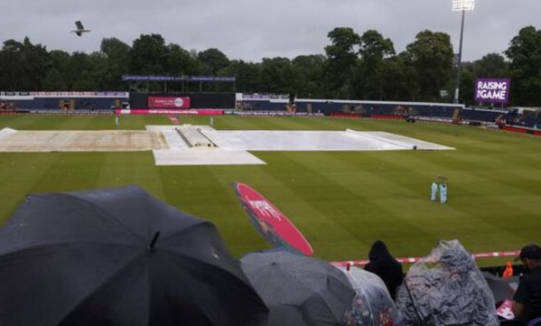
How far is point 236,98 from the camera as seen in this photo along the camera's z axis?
72.2 m

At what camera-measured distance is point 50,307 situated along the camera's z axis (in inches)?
109

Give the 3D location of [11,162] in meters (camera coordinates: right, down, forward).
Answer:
(-14.21, -0.05, 26.97)

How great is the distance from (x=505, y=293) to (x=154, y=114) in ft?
198

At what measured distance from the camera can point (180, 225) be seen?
140 inches

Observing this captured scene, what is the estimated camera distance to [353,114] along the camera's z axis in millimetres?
69780

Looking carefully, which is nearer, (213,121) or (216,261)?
(216,261)

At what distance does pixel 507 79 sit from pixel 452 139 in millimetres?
15525

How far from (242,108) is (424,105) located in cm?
2558

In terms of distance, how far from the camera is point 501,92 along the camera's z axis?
54.7 m

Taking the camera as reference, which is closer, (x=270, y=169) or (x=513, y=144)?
(x=270, y=169)

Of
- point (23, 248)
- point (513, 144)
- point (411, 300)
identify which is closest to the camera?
point (23, 248)

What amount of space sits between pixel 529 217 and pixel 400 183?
246 inches

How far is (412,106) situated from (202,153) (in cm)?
4802

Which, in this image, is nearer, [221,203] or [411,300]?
[411,300]

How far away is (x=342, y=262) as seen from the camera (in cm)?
1363

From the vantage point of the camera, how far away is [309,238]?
51.3 feet

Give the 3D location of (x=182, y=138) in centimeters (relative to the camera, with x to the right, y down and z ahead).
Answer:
(-682, -190, 3893)

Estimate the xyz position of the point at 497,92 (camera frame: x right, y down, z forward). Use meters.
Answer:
(24.20, -7.54, 55.18)

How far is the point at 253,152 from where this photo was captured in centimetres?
3277

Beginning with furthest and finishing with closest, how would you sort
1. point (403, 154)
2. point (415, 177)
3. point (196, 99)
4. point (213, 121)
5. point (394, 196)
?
point (196, 99), point (213, 121), point (403, 154), point (415, 177), point (394, 196)

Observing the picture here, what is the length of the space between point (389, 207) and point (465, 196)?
4.33 m

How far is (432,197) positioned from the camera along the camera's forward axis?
20993 millimetres
